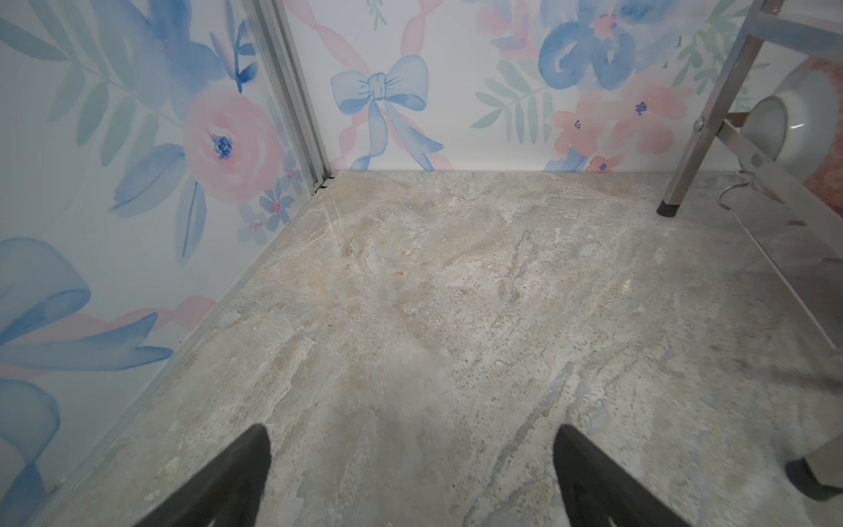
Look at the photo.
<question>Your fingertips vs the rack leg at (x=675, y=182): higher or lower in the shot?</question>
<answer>lower</answer>
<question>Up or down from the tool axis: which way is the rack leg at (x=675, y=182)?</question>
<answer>up</answer>
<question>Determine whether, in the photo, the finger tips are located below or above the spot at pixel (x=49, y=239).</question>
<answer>below</answer>
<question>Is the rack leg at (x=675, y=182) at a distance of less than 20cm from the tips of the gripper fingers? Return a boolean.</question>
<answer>false</answer>
